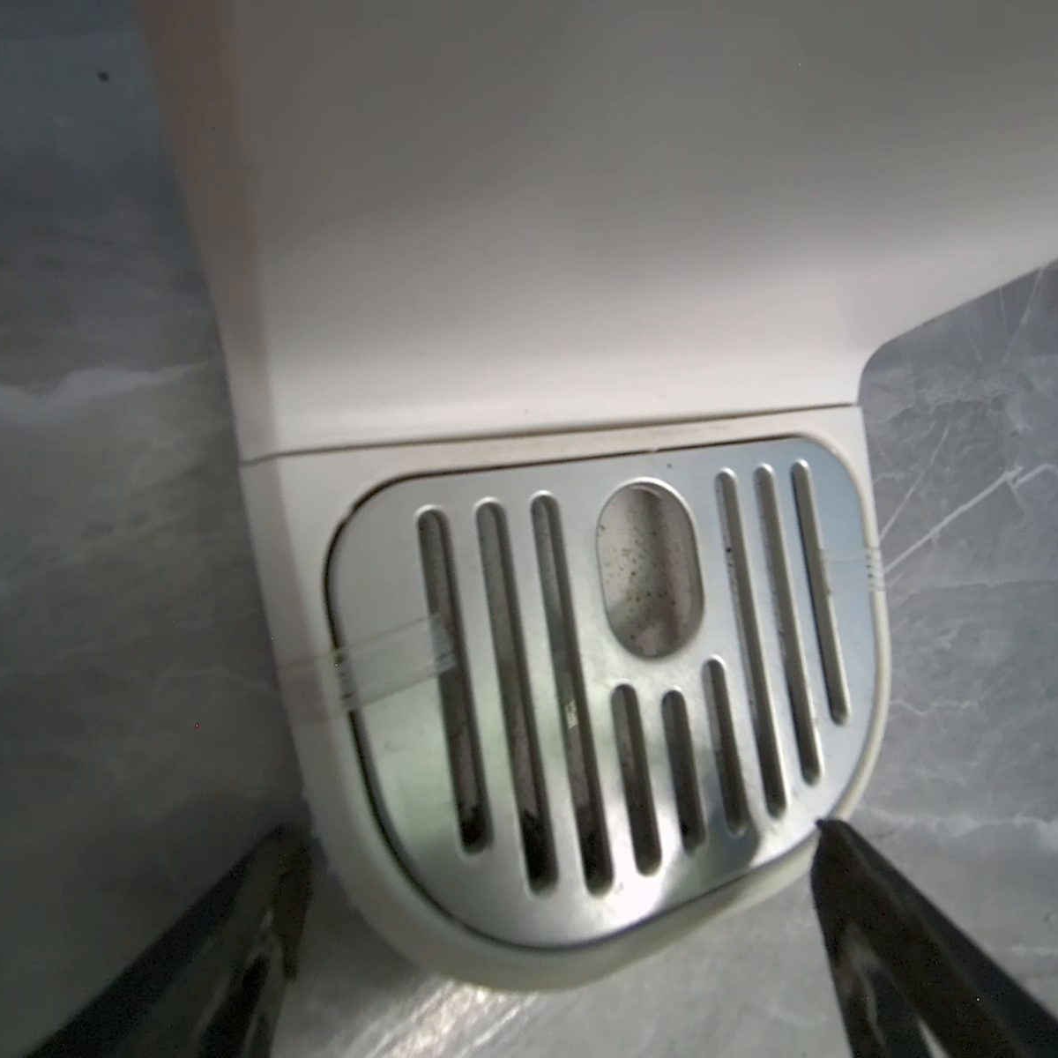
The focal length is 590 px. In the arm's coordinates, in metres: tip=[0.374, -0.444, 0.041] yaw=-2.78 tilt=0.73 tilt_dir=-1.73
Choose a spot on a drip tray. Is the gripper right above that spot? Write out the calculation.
Drip tray: at (625, 740)
Where the gripper would land: (564, 854)
Error right in the image ~ 0.010 m
Error up in the image ~ 0.017 m
Image right, in the arm's axes = (cos(yaw), sin(yaw)) = (cos(-2.78), sin(-2.78)) = (-0.935, -0.354)
Image up, in the arm's axes = (-sin(yaw), cos(yaw)) = (0.354, -0.935)
Move = error right * image right + error up * image up = 0.010 * (-0.935, -0.354) + 0.017 * (0.354, -0.935) = (-0.003, -0.019) m
New position = tip + move = (0.374, -0.444) + (-0.003, -0.019) = (0.371, -0.463) m
Length of the move = sqrt((-0.003)**2 + (-0.019)**2) = 0.019 m
Lined up (within 0.02 m)? 0.019 < 0.02, so yes
